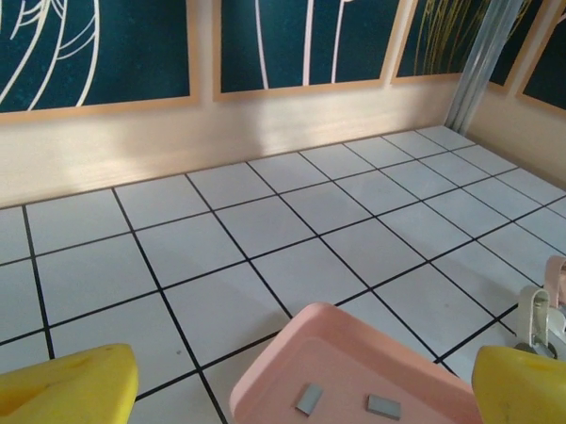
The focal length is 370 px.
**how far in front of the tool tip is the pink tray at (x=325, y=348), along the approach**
roughly 7.5 in

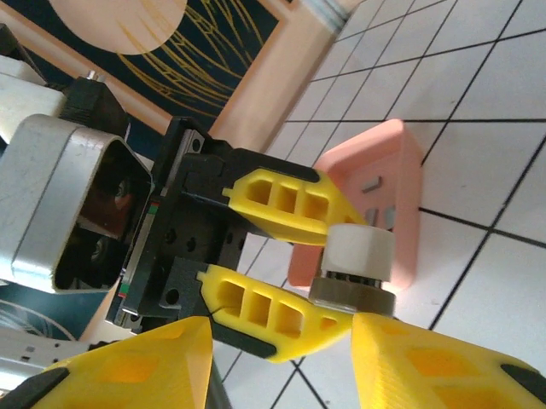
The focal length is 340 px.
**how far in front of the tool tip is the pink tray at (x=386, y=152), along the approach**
roughly 12.3 in

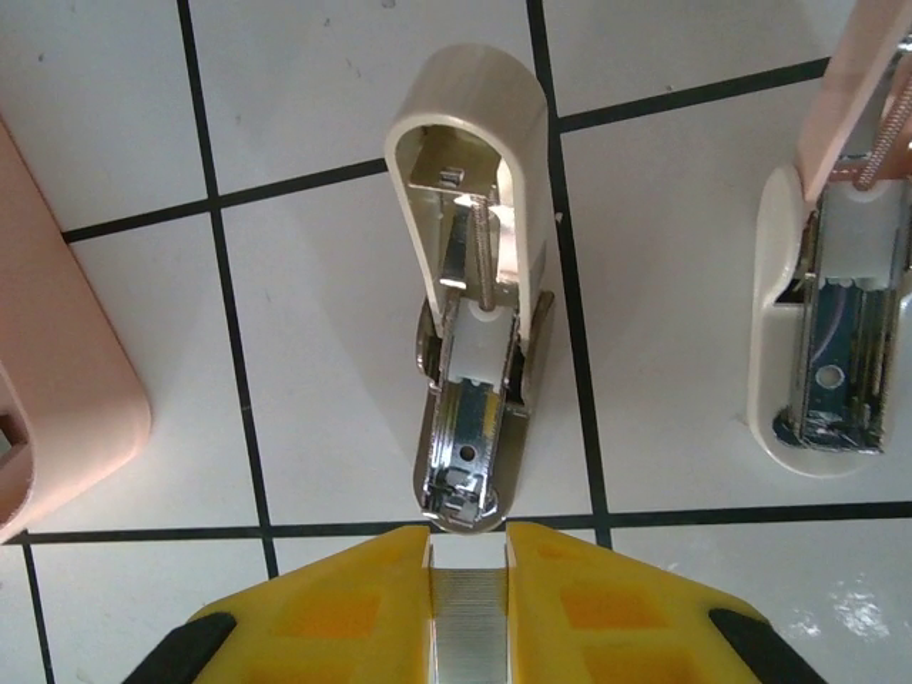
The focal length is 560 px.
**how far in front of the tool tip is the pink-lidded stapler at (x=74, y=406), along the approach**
roughly 2.2 in

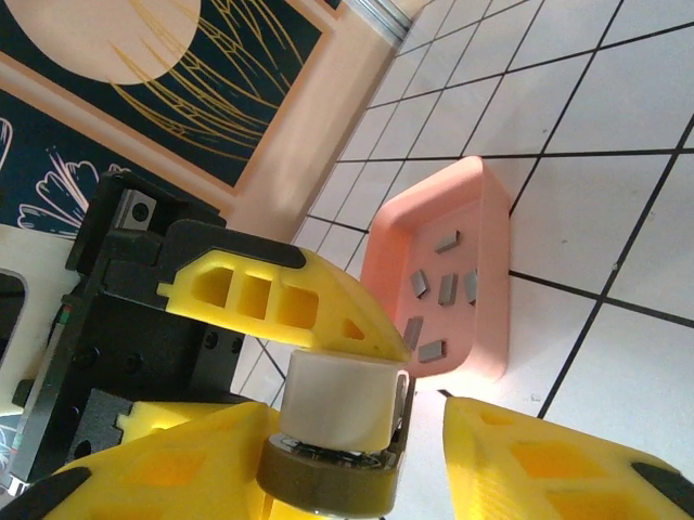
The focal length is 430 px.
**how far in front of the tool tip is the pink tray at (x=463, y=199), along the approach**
roughly 11.8 in

